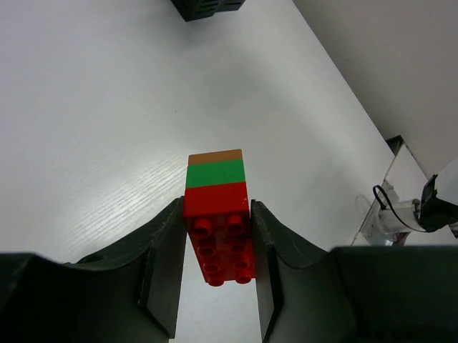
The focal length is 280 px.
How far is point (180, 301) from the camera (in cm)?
34.6
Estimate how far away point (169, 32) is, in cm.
47.2
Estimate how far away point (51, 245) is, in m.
0.29
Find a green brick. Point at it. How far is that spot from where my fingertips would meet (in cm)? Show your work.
Where the fingertips would meet: pixel (219, 206), depth ≈ 14.9 cm
Green brick: pixel (225, 171), depth ≈ 15.2 cm
Ahead = object depth - fingertip depth = 15.2 - 14.9 = 0.3 cm
Right of the fingertips ≈ 0.3 cm
Down from the fingertips ≈ -1.8 cm
Total distance = √(ahead² + right² + down²) = √(0.3² + 0.3² + (-1.8)²) = 1.8 cm
